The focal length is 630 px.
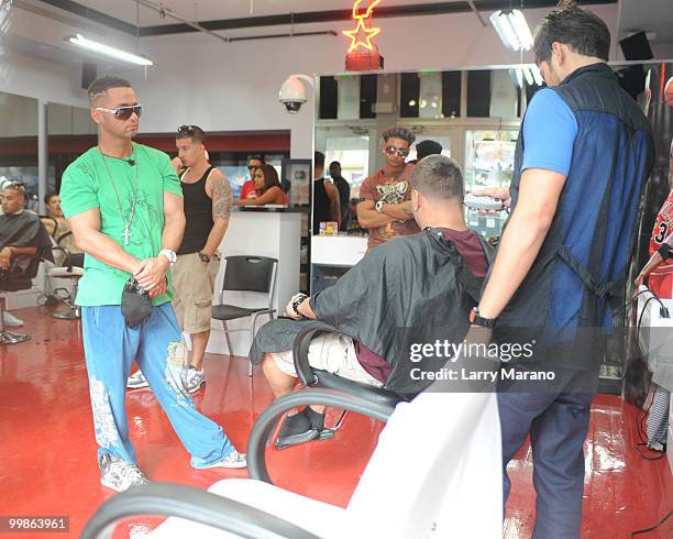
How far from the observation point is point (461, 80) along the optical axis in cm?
479

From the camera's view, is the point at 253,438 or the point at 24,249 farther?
the point at 24,249

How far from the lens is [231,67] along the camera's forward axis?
9.26m

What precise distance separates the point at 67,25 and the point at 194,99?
6.42 feet

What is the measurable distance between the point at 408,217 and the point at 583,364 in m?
2.28

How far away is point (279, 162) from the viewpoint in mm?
10008

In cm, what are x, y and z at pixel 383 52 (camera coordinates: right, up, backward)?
(61, 284, -828)

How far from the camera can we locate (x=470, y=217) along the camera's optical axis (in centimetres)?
462

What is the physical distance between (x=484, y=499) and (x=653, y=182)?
126 inches

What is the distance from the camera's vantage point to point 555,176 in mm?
1395

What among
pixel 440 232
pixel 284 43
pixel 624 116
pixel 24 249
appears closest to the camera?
pixel 624 116

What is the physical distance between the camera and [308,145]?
348 inches

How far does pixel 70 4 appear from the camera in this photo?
320 inches

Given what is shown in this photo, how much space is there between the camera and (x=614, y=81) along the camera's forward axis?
1.50 metres

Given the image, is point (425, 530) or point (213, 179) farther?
point (213, 179)

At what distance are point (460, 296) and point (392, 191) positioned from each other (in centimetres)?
175

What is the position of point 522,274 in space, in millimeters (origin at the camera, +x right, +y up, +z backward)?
(418, -11, -1421)

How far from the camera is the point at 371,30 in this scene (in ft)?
19.4

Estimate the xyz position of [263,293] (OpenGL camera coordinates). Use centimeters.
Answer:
(-54, -17, -465)

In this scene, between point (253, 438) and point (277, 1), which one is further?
point (277, 1)

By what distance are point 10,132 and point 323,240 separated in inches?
213

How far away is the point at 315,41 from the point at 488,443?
8.40 m

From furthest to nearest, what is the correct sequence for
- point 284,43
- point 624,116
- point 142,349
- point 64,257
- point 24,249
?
point 284,43 > point 64,257 > point 24,249 > point 142,349 > point 624,116
